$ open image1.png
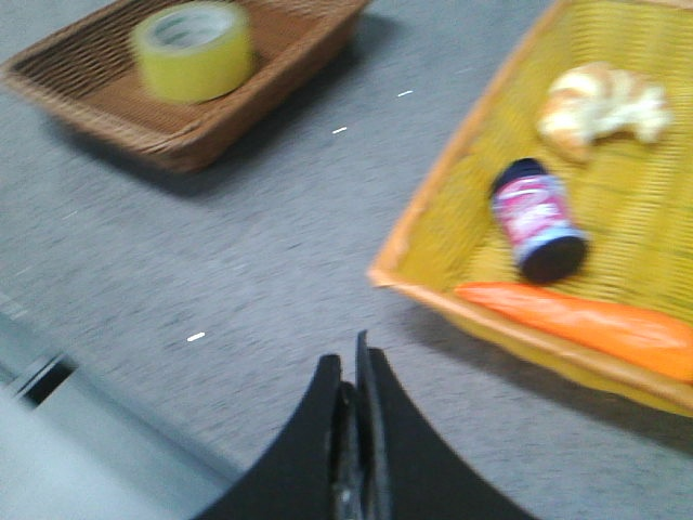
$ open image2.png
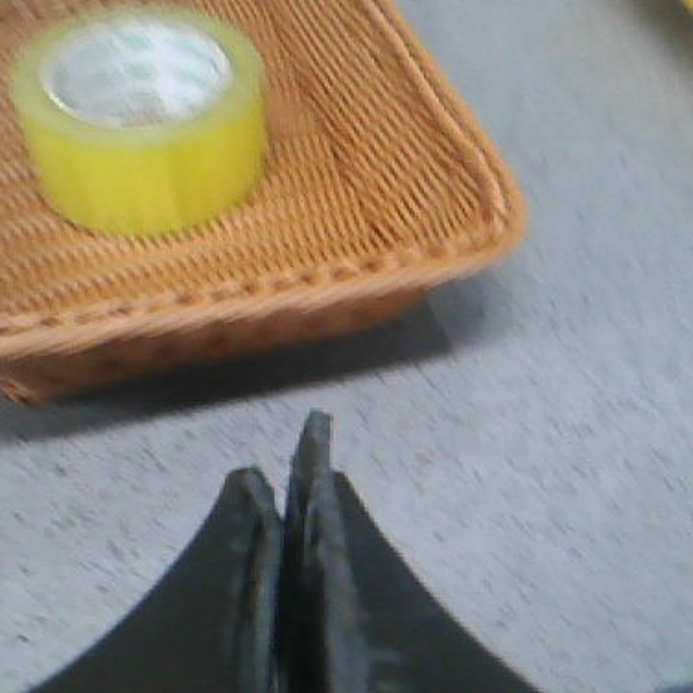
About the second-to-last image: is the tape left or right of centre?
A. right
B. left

B

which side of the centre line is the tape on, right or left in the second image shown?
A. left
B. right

A

